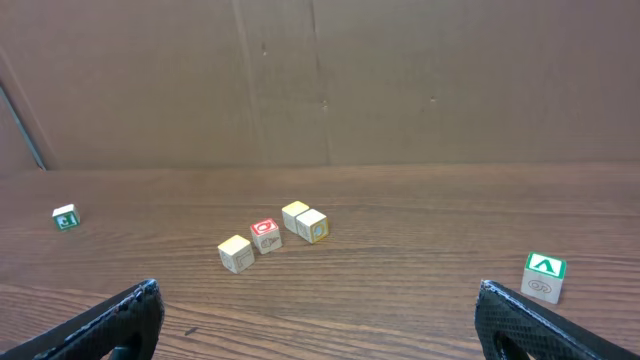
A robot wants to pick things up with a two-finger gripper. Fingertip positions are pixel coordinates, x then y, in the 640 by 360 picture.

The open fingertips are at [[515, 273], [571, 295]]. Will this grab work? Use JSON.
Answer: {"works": true}

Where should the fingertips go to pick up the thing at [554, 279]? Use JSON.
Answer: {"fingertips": [[510, 274], [575, 298]]}

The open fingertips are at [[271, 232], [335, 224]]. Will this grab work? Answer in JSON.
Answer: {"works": false, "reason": "blocked"}

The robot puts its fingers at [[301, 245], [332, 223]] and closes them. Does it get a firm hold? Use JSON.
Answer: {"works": true}

